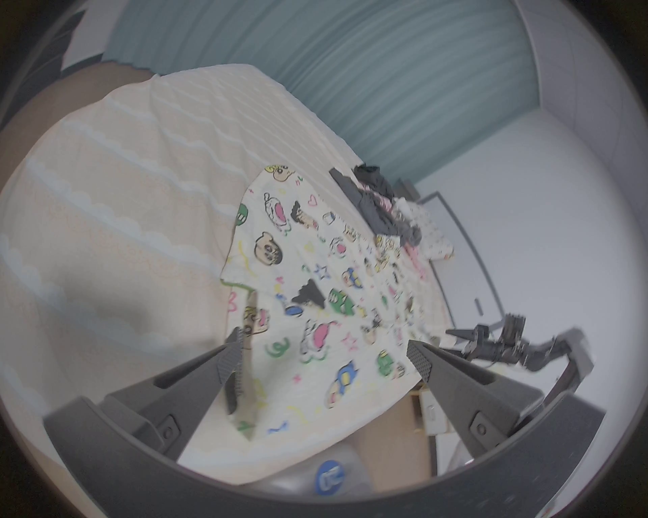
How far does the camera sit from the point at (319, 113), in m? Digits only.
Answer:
1.158
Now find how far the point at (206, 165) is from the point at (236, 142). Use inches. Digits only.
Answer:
4.1
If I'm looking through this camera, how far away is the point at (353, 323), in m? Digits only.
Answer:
0.217
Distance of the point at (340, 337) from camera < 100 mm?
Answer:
no
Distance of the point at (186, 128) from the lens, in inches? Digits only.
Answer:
6.8
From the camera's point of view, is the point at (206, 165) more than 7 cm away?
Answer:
yes
